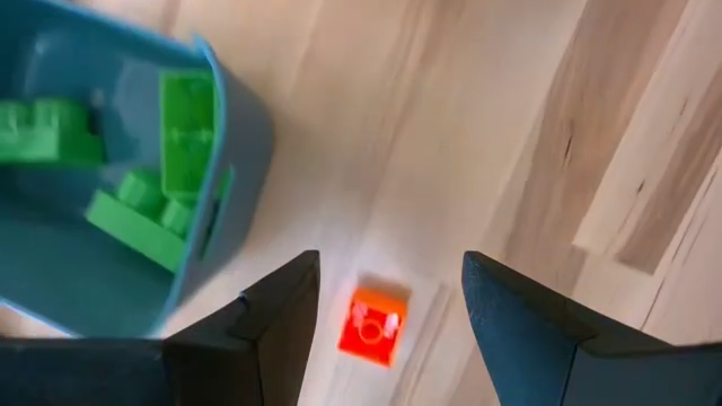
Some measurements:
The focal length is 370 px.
How wide is the red-orange block where the fingers would close on it in millimetres?
Approximately 30 mm.

